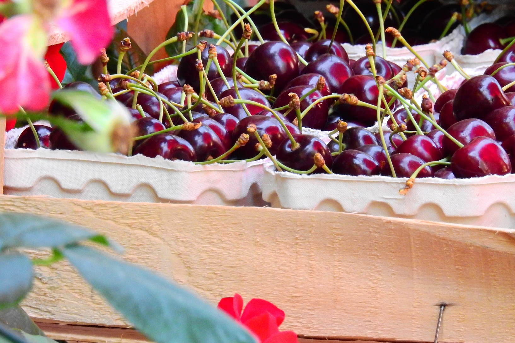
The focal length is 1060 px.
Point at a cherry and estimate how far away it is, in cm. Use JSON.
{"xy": [166, 147], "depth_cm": 55.0}
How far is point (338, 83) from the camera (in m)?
0.677
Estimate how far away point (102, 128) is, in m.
0.265
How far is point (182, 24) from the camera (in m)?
0.777
